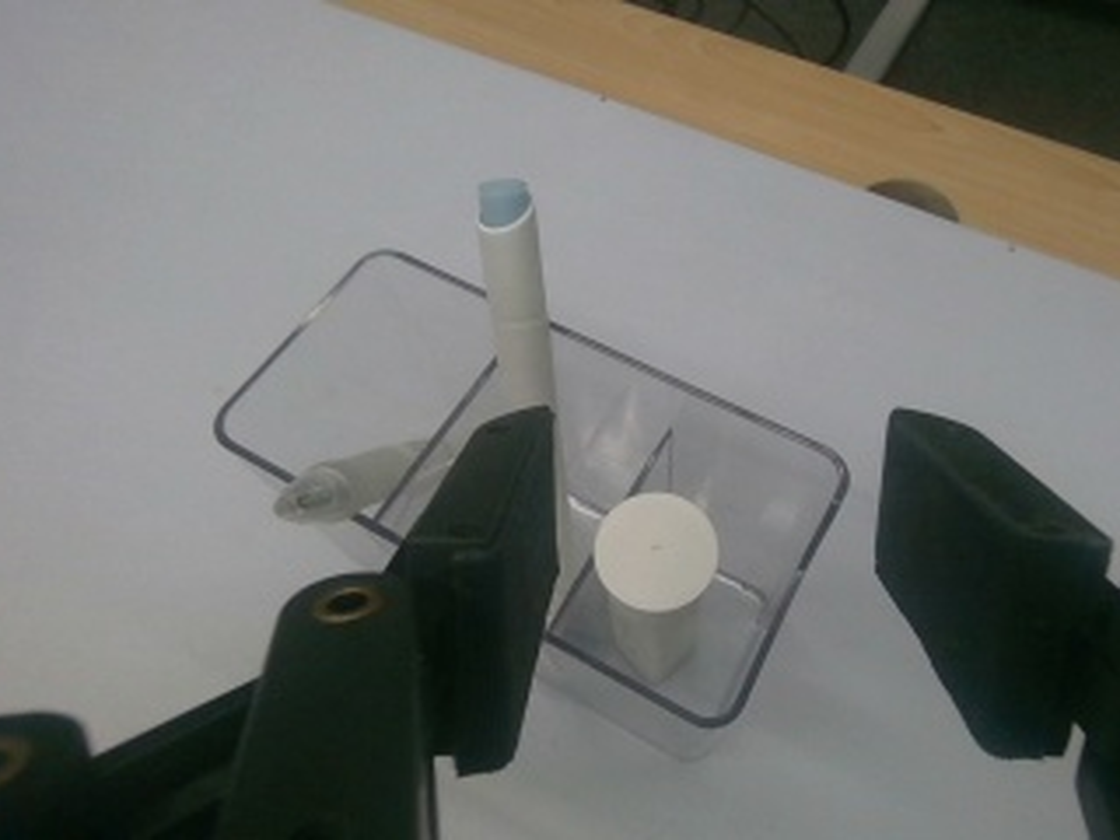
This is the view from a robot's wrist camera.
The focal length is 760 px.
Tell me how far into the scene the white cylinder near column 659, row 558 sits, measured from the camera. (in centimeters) about 16.0 centimeters
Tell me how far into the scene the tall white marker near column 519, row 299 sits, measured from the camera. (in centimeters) about 16.2 centimeters
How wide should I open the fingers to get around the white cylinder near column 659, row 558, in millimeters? about 22 millimeters
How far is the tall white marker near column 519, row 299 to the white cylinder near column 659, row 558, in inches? about 2.5 inches
